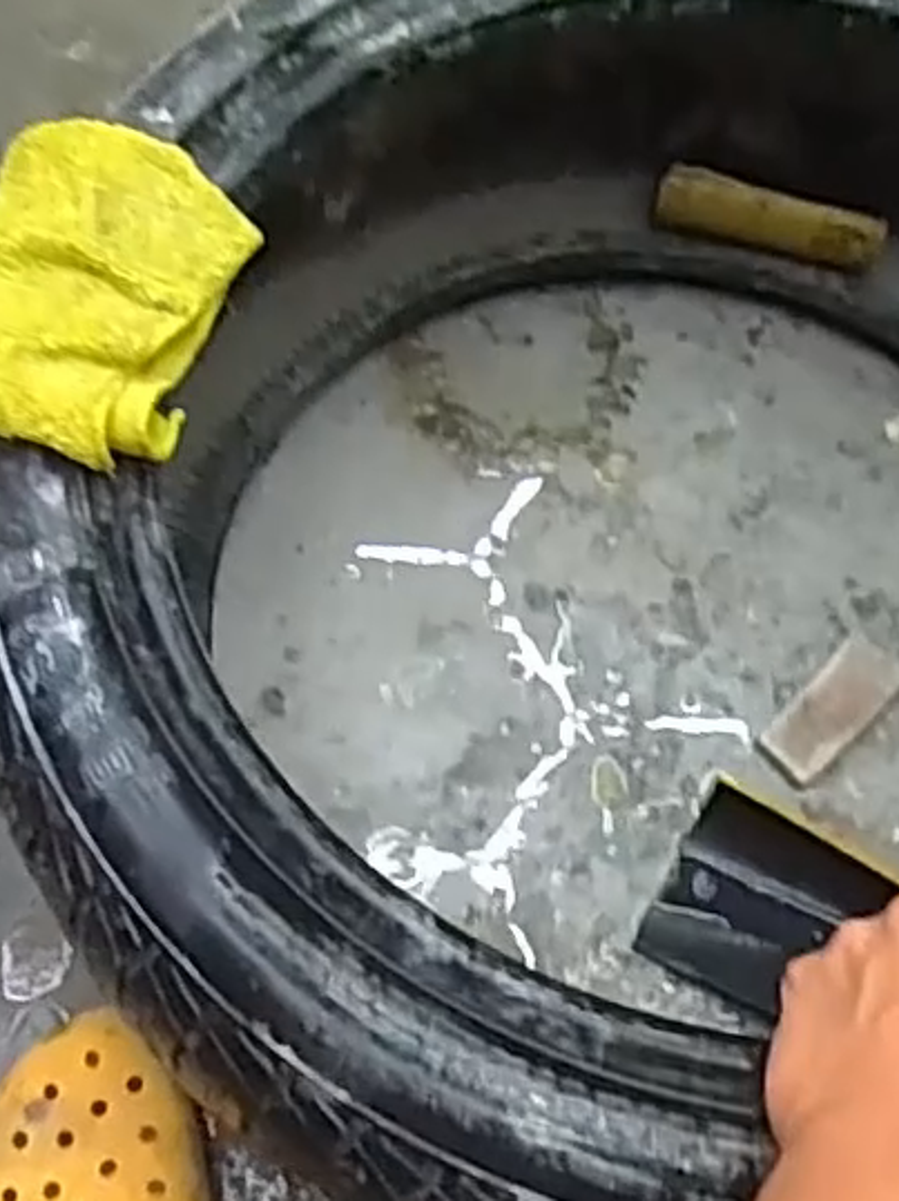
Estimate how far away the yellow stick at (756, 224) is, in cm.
82.6
